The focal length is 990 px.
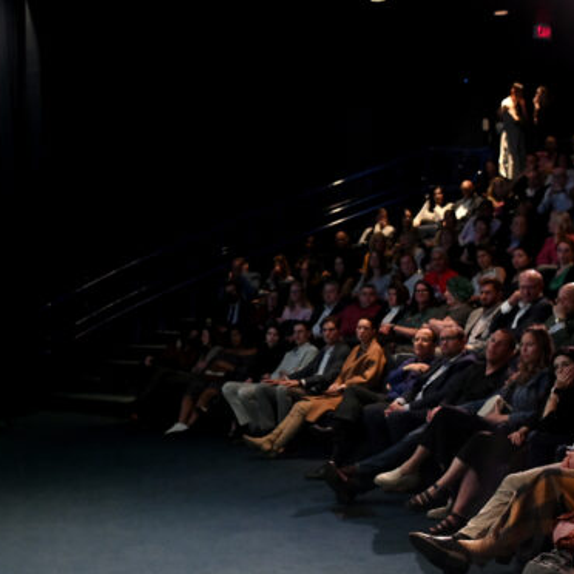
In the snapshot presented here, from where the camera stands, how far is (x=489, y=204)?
9.86 m

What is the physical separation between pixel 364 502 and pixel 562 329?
1.61 m

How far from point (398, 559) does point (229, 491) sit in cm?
166

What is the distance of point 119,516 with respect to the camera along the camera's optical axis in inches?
200

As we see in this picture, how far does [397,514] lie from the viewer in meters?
5.17

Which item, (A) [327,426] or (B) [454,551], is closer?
(B) [454,551]

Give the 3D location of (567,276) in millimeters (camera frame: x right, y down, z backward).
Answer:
(1984, -64, -7173)

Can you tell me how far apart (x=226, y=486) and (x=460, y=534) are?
222cm

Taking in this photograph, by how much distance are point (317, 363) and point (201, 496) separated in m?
2.27

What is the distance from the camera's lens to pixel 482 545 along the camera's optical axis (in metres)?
3.78

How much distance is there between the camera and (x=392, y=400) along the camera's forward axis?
6.38 meters

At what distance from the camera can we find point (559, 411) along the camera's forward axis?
447 centimetres

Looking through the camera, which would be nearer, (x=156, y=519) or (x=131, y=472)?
(x=156, y=519)

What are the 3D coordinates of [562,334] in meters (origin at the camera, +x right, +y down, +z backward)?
(1.63, 0.28, -5.97)

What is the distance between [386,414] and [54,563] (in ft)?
8.08

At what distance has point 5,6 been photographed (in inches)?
407

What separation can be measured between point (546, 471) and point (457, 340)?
2539 mm

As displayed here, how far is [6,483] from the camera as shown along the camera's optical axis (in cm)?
592

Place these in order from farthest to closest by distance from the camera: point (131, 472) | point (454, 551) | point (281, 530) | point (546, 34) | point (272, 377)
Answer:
1. point (546, 34)
2. point (272, 377)
3. point (131, 472)
4. point (281, 530)
5. point (454, 551)

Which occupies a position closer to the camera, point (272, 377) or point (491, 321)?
point (491, 321)

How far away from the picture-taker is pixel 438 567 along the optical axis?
3.91m

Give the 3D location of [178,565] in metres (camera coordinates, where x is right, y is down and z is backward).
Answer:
(-0.47, 1.20, -4.18)

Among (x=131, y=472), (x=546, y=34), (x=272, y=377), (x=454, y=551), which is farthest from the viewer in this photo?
(x=546, y=34)
